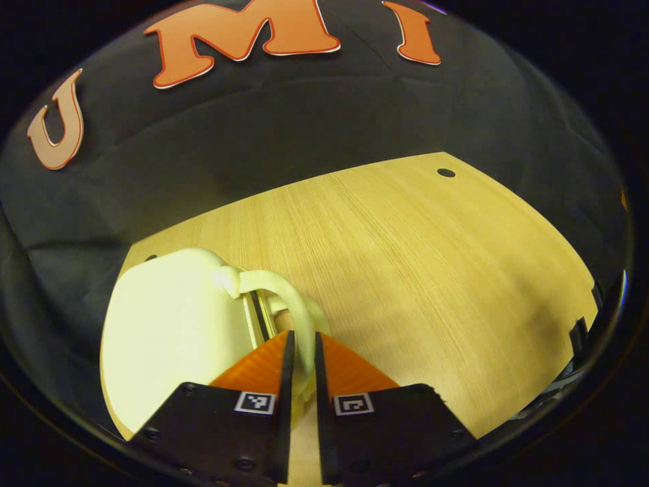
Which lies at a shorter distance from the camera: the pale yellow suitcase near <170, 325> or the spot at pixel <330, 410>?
The spot at pixel <330, 410>
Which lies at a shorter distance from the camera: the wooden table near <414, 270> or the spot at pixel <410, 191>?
The wooden table near <414, 270>
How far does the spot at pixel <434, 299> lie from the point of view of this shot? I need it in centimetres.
Approx. 27.0 centimetres
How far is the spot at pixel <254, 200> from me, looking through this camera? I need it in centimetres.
Approx. 53.5 centimetres
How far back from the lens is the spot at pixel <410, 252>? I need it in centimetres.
Approx. 33.7 centimetres
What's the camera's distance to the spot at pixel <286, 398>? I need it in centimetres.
Approx. 7.0 centimetres
